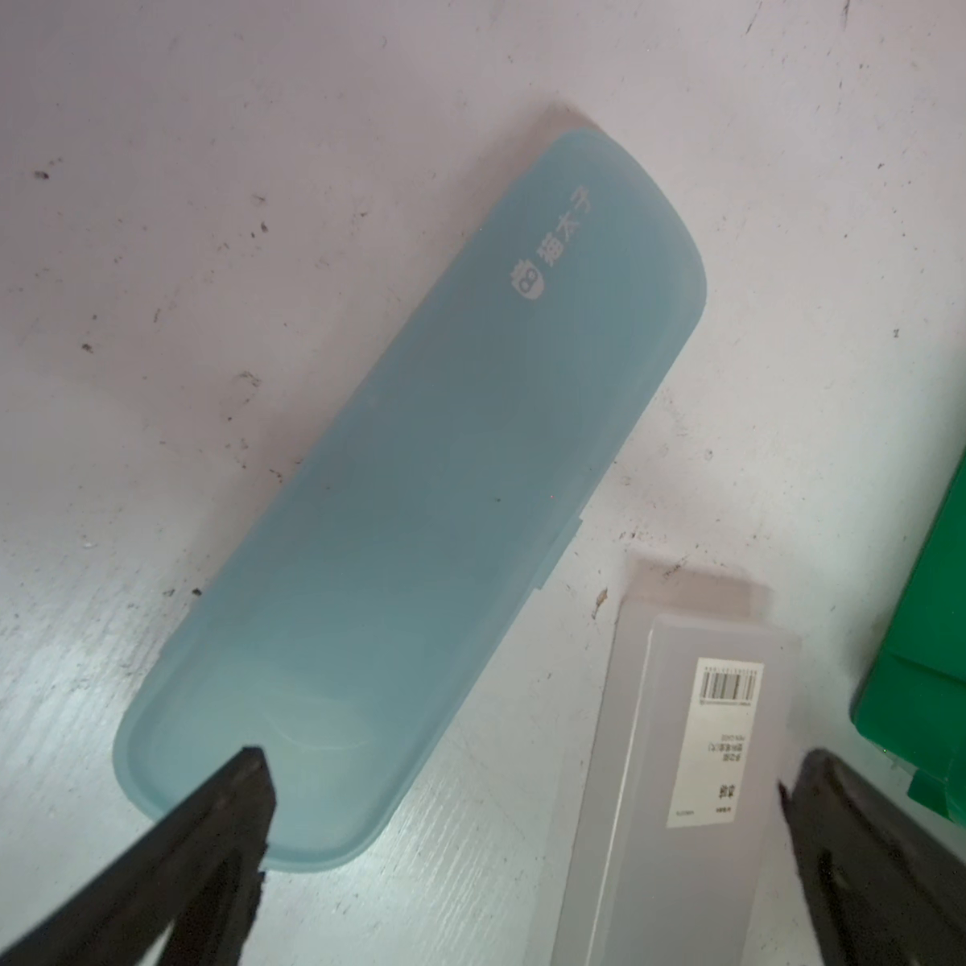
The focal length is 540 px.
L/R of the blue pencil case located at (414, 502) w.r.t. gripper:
left
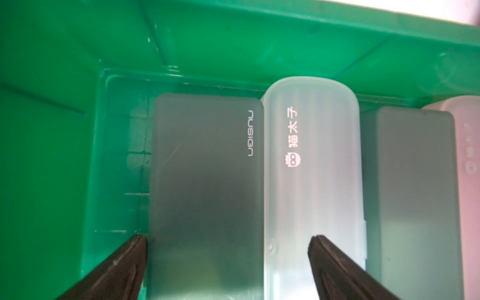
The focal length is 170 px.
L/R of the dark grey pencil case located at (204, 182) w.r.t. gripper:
left
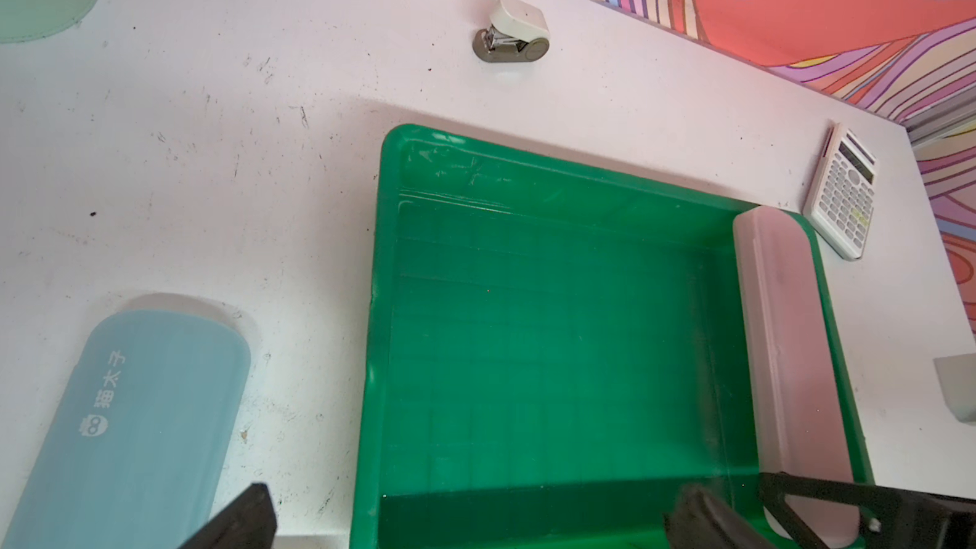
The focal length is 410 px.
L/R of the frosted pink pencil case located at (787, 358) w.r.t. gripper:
right
